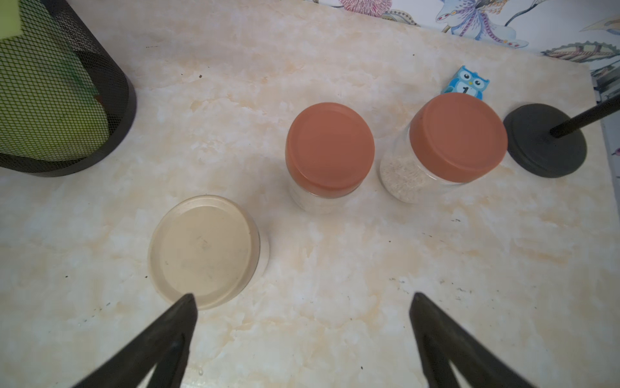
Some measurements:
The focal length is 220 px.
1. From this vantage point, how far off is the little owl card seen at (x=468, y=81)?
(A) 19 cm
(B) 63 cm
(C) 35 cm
(C) 35 cm
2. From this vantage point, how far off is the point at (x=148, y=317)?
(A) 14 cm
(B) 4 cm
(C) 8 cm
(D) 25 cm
(D) 25 cm
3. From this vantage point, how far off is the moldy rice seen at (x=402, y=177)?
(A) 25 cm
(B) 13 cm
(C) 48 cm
(A) 25 cm
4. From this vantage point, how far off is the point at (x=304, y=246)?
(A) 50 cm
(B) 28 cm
(B) 28 cm
